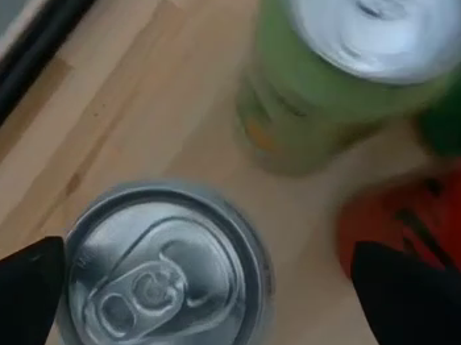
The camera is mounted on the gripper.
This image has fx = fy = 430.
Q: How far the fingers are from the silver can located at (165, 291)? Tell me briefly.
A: Around 1.5 centimetres to the silver can located at (165, 291).
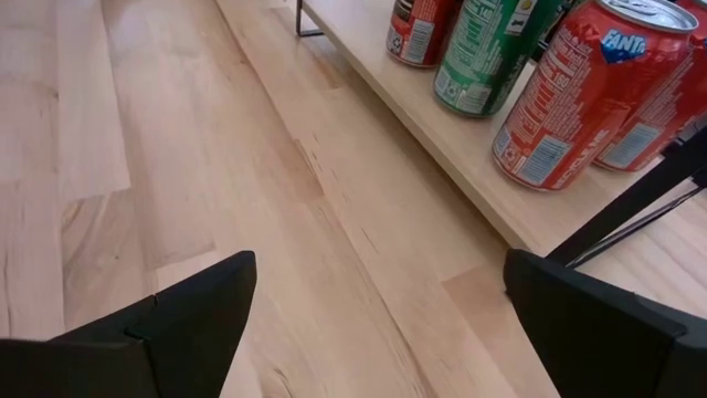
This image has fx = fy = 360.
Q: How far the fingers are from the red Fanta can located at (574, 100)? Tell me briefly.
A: Around 17.4 centimetres to the red Fanta can located at (574, 100).
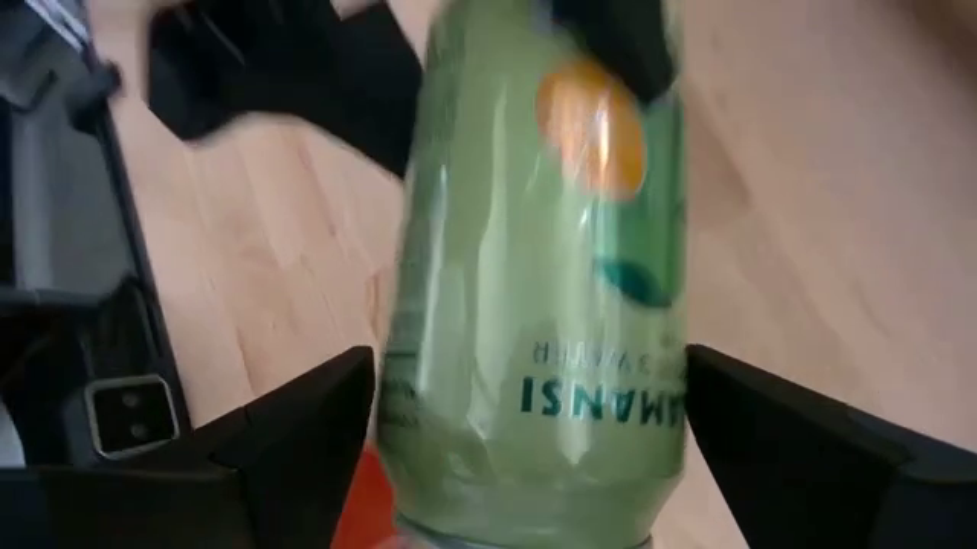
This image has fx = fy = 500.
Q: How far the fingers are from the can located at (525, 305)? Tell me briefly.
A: Around 2.9 centimetres to the can located at (525, 305).
